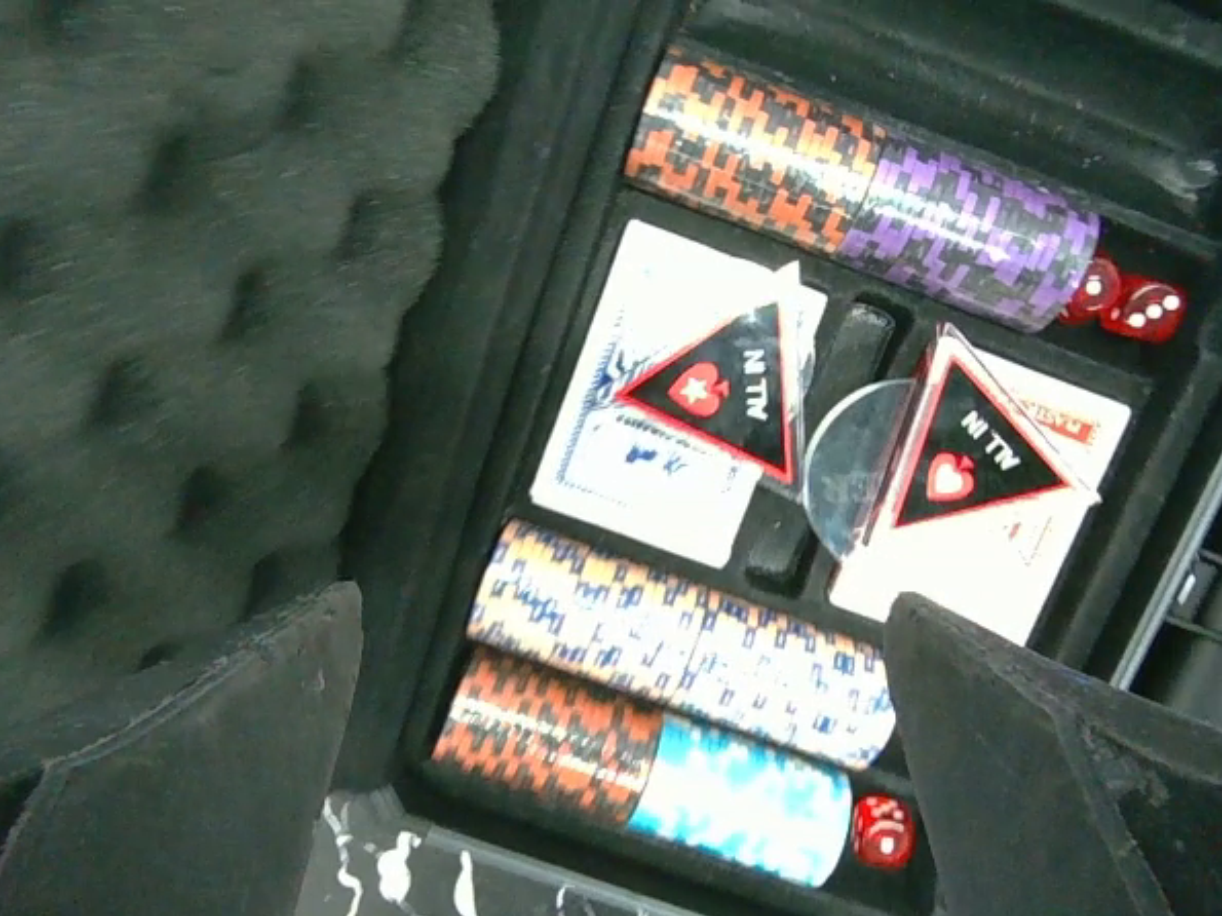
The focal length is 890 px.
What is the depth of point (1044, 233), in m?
0.248
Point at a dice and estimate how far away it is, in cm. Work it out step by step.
Pixel: (882, 836)
Endpoints: (884, 795), (884, 867)
Apparent span = 867 - 795 = 72 px
True span ≈ 2.4 cm
Distance from the camera = focal length · true span / apparent span = 890 · 2.4 / 72 = 29.7 cm
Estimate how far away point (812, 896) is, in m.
0.301
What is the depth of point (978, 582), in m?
0.285
